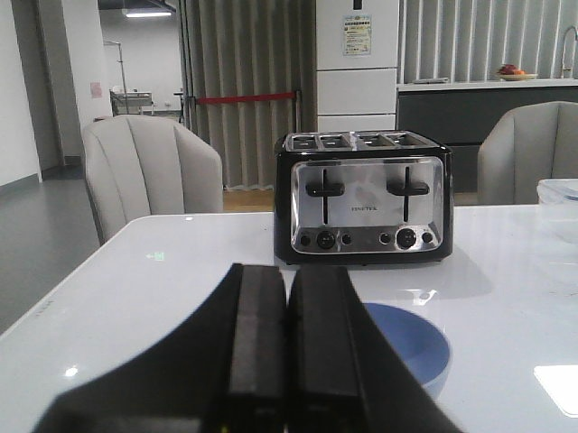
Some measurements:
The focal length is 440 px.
Compute the depth of the blue bowl in camera coordinates. Measure in inches. If something is missing from the image, reply missing.

about 16.0 inches

In three-dimensional space, how far apart are the surface at <326, 261> and the surface at <534, 262>, in inches?

about 11.9 inches

